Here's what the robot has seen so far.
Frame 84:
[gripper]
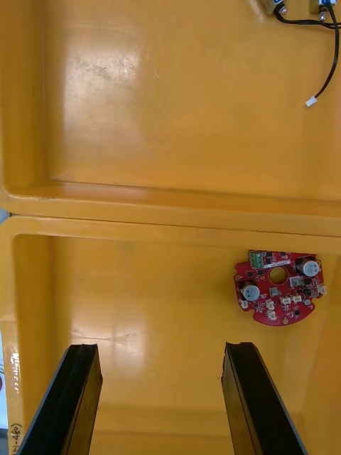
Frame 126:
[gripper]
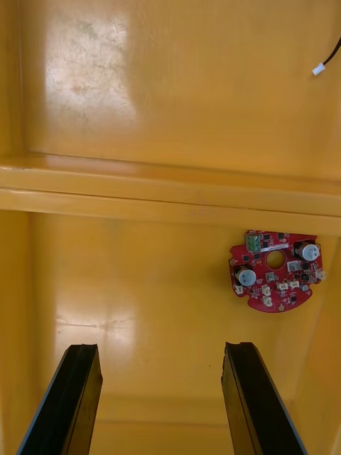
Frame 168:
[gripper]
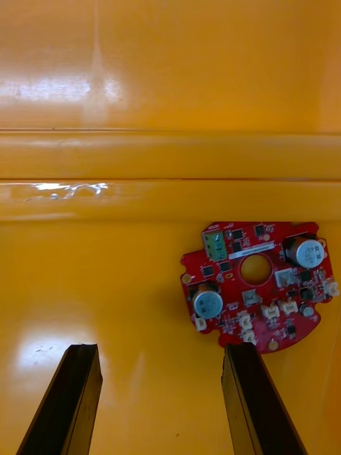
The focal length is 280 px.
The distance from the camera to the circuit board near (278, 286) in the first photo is 29 cm.
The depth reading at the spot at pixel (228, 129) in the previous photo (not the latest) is 24 cm.
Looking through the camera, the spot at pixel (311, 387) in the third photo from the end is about 32 cm away.
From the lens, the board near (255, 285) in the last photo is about 17 cm away.
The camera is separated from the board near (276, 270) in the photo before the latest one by 27 cm.
